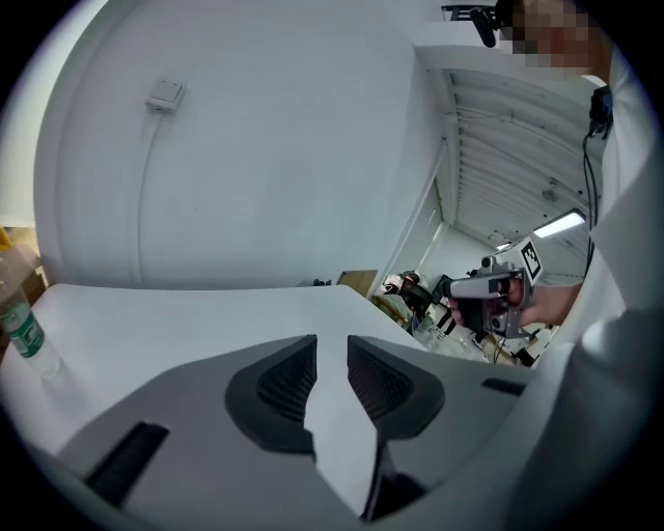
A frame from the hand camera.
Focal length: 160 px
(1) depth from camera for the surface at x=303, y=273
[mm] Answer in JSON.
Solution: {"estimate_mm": 796}
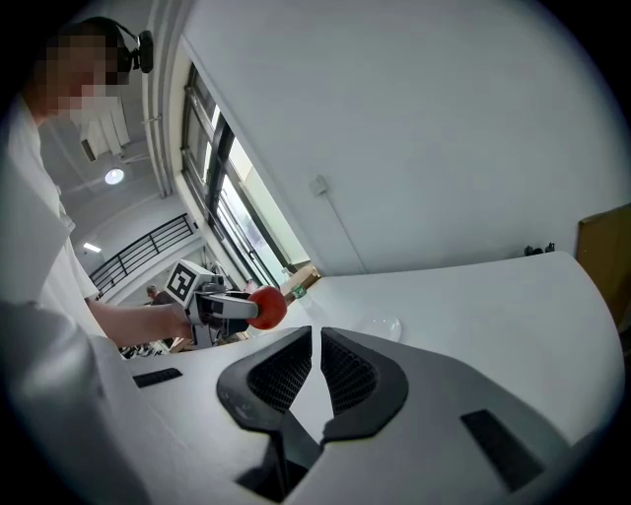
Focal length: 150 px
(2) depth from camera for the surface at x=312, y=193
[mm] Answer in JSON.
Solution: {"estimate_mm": 746}
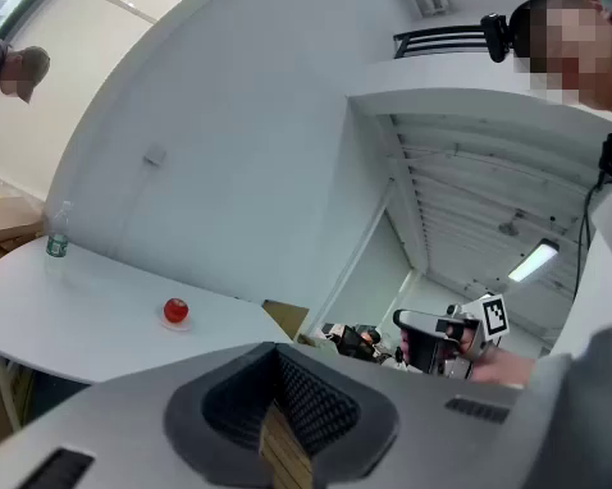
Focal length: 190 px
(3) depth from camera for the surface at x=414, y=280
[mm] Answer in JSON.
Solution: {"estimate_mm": 5100}
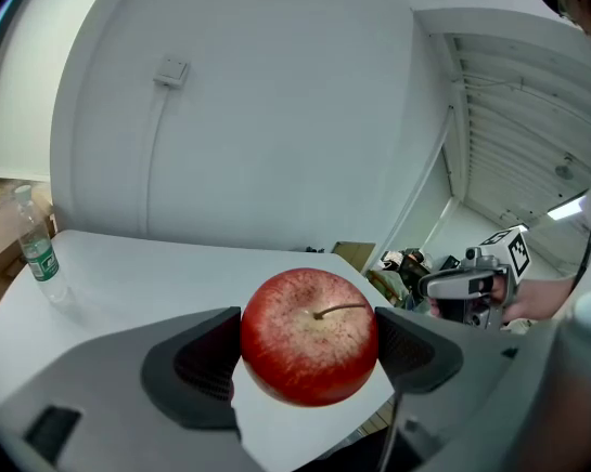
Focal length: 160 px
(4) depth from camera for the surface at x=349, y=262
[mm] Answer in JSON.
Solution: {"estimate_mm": 1320}
